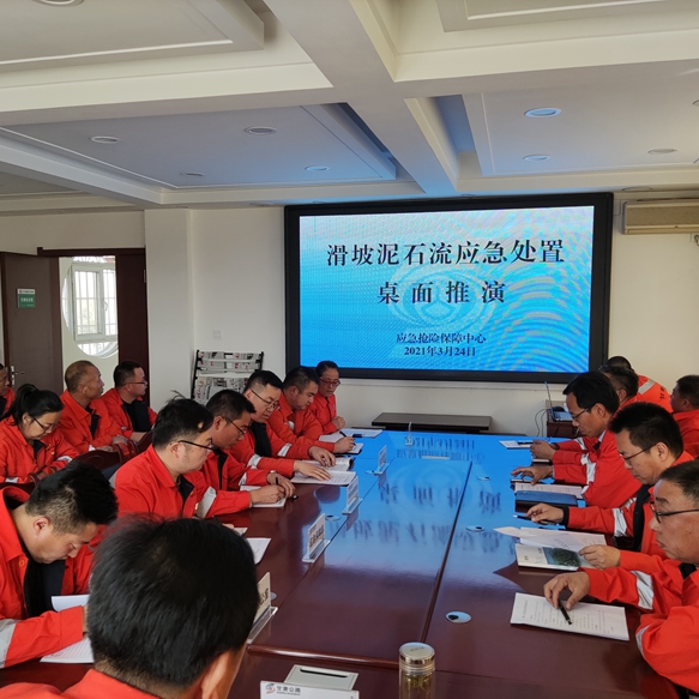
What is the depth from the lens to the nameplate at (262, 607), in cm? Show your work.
Edges: (265, 574), (252, 642)
Physical size parallel to the image plane ≈ 18.9 cm
Apparent size = √((265 - 252)² + (642 - 574)²) = 69 px
Focal length ≈ 690 px
Distance = focal length · physical size / apparent size = 690 · 18.9 / 69 = 189.0 cm
